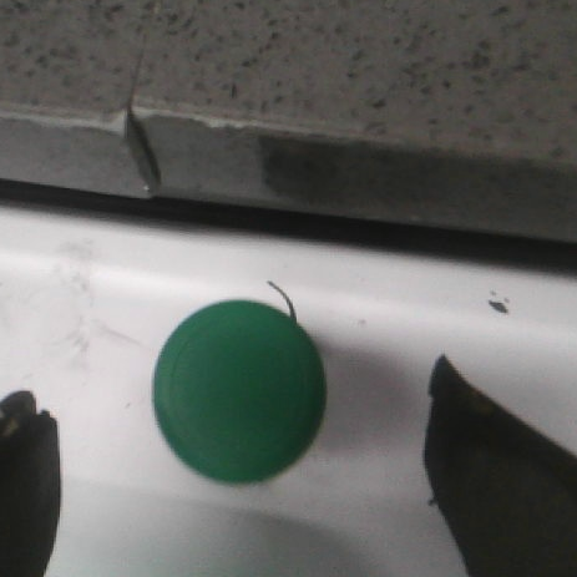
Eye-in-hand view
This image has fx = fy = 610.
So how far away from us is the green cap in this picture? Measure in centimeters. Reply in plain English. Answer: Estimated at 13.4cm.
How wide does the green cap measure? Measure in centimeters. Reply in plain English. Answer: About 3.8cm, judging by the image.
